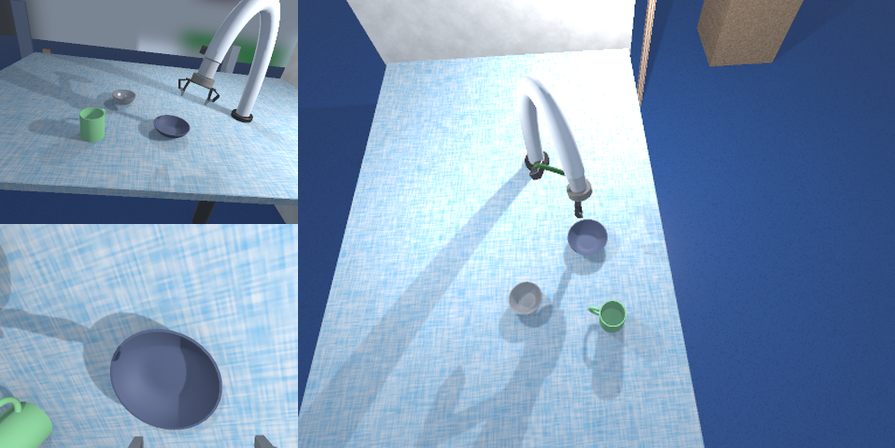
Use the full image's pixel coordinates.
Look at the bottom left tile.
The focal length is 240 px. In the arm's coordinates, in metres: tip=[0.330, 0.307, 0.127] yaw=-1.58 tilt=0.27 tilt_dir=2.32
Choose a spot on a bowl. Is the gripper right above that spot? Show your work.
Bowl: at (166, 379)
Where the gripper would land: (212, 368)
Gap right in the image ≈ -0.059 m
Gap up in the image ≈ -0.029 m
Image right, in the arm's axes = (cos(yaw), sin(yaw)) = (cos(-1.58), sin(-1.58)) = (-0.009, -1.000)
Image up, in the arm's axes = (-sin(yaw), cos(yaw)) = (1.000, -0.009)
Move = gap right × image right + gap up × image up = -0.059 × (-0.009, -1.000) + (-0.029) × (1.000, -0.009) = (-0.028, 0.059) m
Goal = tip + move = (0.330, 0.307) + (-0.028, 0.059) = (0.302, 0.366) m
Length of the move = √((-0.028)² + 0.059²) = 0.065 m
Lined up (within 0.02 m)? 0.065 ≥ 0.02, so no
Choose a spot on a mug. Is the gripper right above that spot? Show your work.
Mug: at (6, 437)
Where the gripper would land: (212, 368)
Gap right in the image ≈ -0.272 m
Gap up in the image ≈ -0.106 m
Image right, in the arm's axes = (cos(yaw), sin(yaw)) = (cos(-1.58), sin(-1.58)) = (-0.009, -1.000)
Image up, in the arm's axes = (-sin(yaw), cos(yaw)) = (1.000, -0.009)
Move = gap right × image right + gap up × image up = -0.272 × (-0.009, -1.000) + (-0.106) × (1.000, -0.009) = (-0.104, 0.273) m
Goal = tip + move = (0.330, 0.307) + (-0.104, 0.273) = (0.226, 0.580) m
Length of the move = √((-0.104)² + 0.273²) = 0.292 m
Lined up (within 0.02 m)? 0.292 ≥ 0.02, so no
